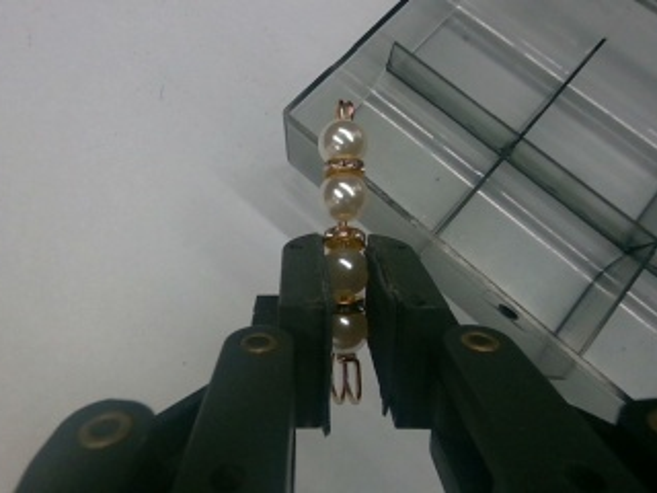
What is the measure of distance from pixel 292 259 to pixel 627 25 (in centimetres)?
16.7

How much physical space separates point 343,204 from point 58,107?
0.155 m

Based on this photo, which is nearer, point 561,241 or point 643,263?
point 643,263

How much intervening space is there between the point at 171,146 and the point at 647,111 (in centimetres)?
20.0

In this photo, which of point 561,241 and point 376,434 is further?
point 561,241

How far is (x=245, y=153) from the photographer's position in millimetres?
185

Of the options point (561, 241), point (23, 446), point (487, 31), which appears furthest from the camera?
point (487, 31)

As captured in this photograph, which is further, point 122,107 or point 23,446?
point 122,107

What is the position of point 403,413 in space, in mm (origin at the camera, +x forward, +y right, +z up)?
(80, 13, -30)

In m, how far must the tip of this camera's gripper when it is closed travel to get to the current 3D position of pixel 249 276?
0.067

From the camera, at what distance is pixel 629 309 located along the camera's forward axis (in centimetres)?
17.6

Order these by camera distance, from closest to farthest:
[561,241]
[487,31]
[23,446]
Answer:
[23,446] < [561,241] < [487,31]

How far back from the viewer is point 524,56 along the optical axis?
204mm

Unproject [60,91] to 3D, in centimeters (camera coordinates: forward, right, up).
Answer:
(18.7, -11.7, 6.7)

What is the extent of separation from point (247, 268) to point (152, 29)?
12.1cm

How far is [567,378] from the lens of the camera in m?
0.141

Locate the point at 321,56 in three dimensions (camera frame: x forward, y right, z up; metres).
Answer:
(0.200, -0.003, 0.085)

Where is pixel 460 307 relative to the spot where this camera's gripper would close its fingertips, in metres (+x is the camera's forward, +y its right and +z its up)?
(0.053, 0.045, -0.016)

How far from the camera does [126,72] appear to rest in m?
0.191

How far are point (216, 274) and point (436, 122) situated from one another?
111 mm

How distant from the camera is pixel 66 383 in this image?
0.509 feet

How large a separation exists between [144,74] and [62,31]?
1.81 inches

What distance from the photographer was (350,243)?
105 millimetres

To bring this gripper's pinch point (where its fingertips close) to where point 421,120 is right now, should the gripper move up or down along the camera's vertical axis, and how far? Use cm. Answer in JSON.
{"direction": "up", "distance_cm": 6.0}

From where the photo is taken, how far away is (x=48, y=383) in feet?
0.507

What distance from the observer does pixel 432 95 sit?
0.192 meters

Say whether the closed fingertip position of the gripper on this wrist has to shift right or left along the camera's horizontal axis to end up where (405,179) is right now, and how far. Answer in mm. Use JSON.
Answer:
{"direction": "right", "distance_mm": 28}
